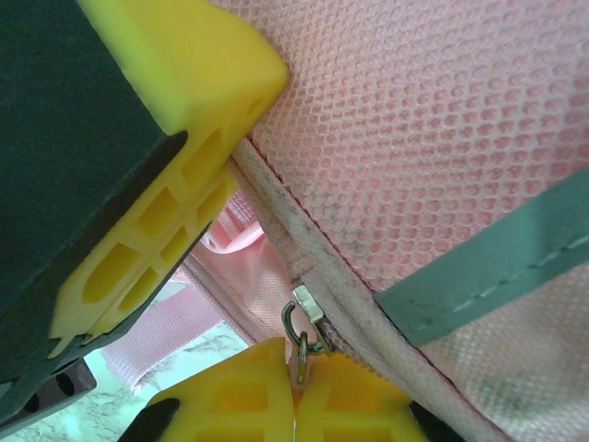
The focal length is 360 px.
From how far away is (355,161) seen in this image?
6.3 cm

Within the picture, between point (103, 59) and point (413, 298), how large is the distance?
57 mm

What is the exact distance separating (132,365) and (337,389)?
170mm

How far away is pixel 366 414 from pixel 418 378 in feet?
0.04

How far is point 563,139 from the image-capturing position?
0.192 ft

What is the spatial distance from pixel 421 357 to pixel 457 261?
0.02 metres

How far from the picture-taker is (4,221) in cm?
4.2

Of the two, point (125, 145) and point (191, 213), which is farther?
point (191, 213)

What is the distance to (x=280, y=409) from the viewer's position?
61 millimetres

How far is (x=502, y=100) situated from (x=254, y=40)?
1.75 inches

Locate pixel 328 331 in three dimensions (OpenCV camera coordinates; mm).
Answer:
(7, 22, 73)

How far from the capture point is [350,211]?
63 mm

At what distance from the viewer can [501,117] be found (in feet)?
0.20

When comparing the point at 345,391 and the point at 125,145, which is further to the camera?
the point at 345,391

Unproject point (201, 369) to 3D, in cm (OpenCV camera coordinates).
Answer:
(-5.0, 7.9, 19.5)

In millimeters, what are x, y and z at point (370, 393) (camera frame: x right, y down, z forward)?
(14, 31, 67)

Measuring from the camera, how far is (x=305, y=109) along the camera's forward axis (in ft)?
0.22

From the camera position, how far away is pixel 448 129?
0.06m

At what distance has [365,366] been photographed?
0.241ft
